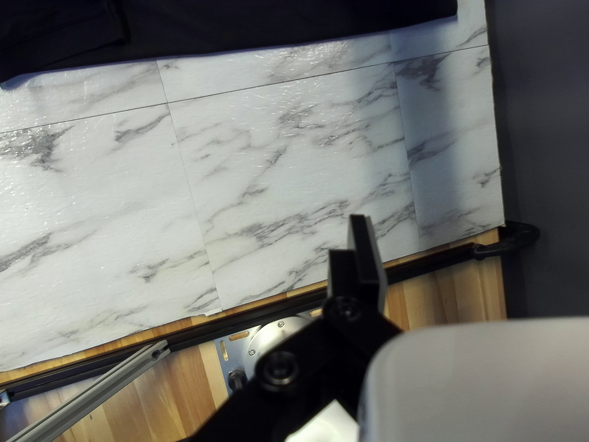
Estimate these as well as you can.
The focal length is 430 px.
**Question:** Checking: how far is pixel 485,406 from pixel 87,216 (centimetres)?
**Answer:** 53.5

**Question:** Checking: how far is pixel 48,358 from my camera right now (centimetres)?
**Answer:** 53.7

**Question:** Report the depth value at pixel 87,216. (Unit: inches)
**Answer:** 20.5

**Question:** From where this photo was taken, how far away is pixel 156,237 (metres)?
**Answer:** 0.546

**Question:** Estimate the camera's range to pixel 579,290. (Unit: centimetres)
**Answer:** 62.5

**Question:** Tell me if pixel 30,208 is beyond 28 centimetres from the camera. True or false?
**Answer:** true

